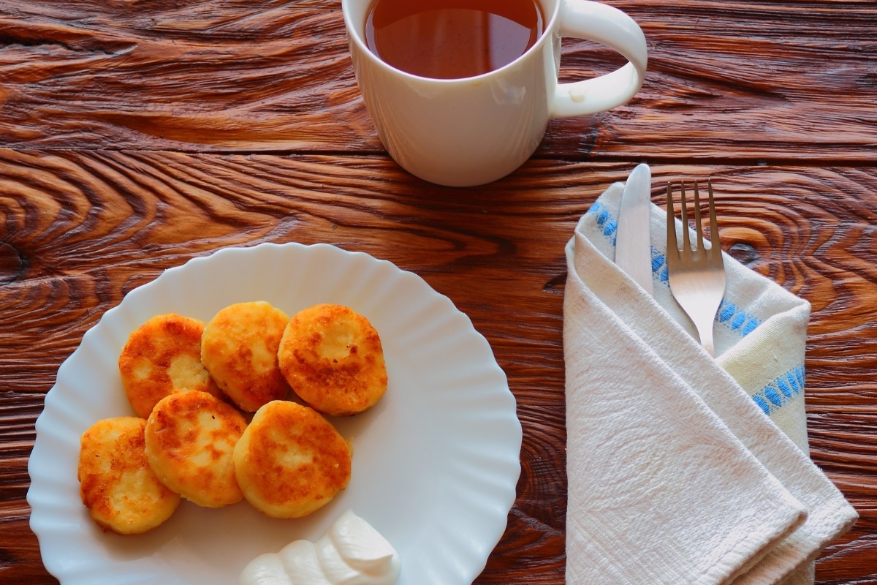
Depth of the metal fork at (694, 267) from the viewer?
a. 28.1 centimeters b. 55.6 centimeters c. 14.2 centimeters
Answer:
b. 55.6 centimeters
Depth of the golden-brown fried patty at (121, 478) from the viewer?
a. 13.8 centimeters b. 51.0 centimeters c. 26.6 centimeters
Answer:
b. 51.0 centimeters
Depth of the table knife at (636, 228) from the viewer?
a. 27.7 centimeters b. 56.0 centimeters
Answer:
b. 56.0 centimeters
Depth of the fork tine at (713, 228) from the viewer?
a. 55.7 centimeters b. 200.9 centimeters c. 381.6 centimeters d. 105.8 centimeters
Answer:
a. 55.7 centimeters
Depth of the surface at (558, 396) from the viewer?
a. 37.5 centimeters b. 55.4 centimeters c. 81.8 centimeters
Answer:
b. 55.4 centimeters
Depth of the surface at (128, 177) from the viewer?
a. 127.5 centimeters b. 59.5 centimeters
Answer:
b. 59.5 centimeters
